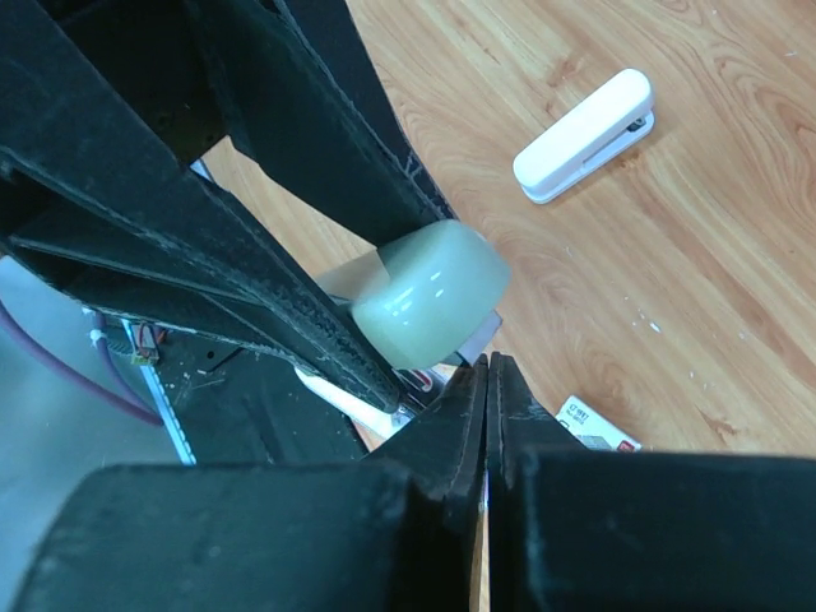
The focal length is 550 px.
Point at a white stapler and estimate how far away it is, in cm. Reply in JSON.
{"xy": [606, 124], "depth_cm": 35.5}
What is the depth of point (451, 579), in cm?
6.1
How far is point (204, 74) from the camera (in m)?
0.119
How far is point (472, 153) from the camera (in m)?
0.425
